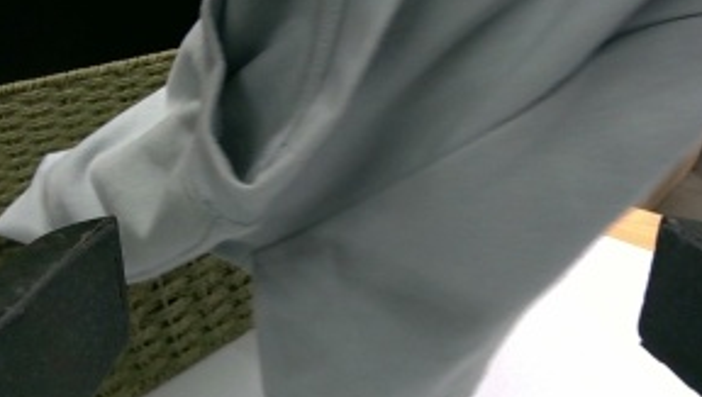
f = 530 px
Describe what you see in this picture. A piece of fabric with folds and a seam is draped between two dark gripper fingers, with a woven basket-like object behind it on the left and a bright surface on the right.
what is distance of the hanging cloth @ (478,152) to the camera
Measure in m. Reply in plain English. Estimated at 0.129 meters.
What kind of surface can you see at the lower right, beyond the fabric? There is a bright white surface there, with a light wood-coloured area at its edge.
If you measured straight from the hanging cloth @ (478,152) to the point at (6,120) with a ruler, what would you get? Measure in m. Reply in plain English. 0.416 meters
distance from camera to the point at (430,32)? Measure in m. Reply in plain English. Somewhere near 0.118 meters.
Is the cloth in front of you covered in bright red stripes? No, the cloth is plain grey with no stripes.
Which is further off, the point at (325,259) or the point at (549,18)? Reply in plain English. Looks like the point at (325,259).
